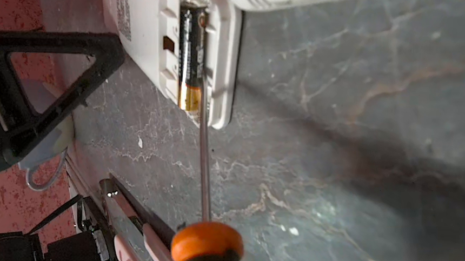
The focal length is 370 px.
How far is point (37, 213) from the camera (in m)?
0.687
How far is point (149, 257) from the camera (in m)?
0.276
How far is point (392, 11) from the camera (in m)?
0.084
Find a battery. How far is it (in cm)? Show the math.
Location: (191, 14)
Edge pixels: (190, 114), (194, 5)
Span in the image = √((194 - 190)² + (114 - 5)²) = 109 px
Actual span ≈ 4.3 cm
Depth = focal length · actual span / span in the image = 370 · 4.3 / 109 = 14.6 cm
